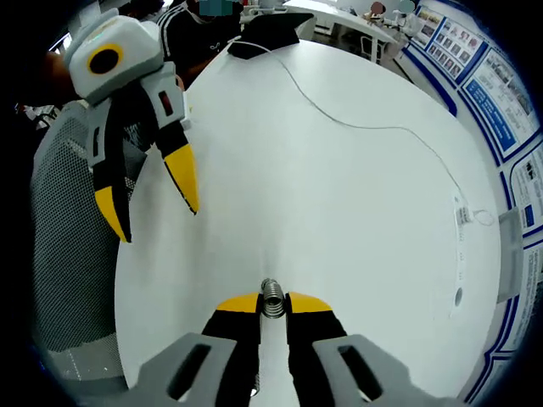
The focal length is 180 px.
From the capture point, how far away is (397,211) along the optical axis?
0.697ft

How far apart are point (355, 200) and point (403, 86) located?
1.688ft

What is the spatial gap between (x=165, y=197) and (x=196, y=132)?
0.335 ft

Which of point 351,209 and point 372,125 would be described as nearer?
point 351,209

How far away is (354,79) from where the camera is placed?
0.31m

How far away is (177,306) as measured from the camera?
15.5cm

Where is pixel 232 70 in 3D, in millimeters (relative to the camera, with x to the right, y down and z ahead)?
(-85, -282, 277)

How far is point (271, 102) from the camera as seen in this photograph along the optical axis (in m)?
0.25

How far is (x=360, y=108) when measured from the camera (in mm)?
270

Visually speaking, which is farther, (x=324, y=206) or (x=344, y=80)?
(x=344, y=80)

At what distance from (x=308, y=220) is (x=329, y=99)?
229 mm

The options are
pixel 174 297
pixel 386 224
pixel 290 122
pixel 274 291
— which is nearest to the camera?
pixel 274 291

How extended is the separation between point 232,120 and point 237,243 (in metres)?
0.17

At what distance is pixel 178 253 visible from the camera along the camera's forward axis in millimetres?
173

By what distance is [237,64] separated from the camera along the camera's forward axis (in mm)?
286

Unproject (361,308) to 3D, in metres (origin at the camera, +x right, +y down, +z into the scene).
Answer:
(0.103, 0.118, 0.171)

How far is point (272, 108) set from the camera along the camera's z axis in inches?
9.64
